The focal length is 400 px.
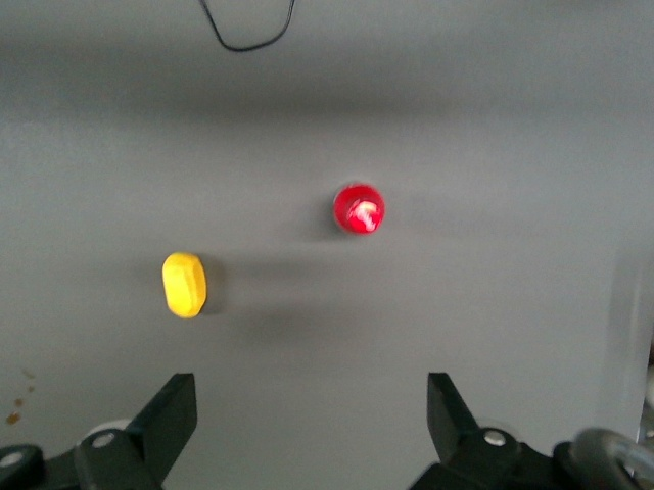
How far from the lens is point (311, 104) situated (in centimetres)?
47.6

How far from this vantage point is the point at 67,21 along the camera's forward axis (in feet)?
1.506

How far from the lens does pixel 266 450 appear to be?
0.556 m

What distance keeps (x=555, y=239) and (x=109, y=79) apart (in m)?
0.591

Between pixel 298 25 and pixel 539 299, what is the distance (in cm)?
46.2

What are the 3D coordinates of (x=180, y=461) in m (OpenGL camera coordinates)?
(-0.217, -0.310, -0.558)

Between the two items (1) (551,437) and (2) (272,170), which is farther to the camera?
(1) (551,437)

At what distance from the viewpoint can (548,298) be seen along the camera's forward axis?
1.710 feet

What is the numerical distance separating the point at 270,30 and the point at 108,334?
1.453 feet

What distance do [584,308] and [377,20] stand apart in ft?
1.497

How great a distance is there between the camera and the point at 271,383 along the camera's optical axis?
0.538 meters

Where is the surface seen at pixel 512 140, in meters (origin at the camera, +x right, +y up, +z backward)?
(0.224, 0.130, -0.485)

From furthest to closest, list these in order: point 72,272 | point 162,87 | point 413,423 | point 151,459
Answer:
point 413,423 > point 72,272 > point 162,87 > point 151,459

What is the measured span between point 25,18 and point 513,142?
1.971 feet

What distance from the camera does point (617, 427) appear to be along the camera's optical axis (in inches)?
22.01

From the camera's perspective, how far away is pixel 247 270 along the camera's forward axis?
511 mm

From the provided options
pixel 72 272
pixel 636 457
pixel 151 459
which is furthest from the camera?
pixel 72 272

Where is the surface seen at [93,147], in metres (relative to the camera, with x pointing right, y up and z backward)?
(-0.295, 0.122, -0.484)

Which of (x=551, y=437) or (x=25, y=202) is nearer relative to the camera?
(x=25, y=202)

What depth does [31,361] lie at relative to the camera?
53.2cm

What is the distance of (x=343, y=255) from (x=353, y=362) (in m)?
0.149

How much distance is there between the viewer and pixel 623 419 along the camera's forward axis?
0.556 m

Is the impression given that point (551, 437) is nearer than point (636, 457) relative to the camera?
No
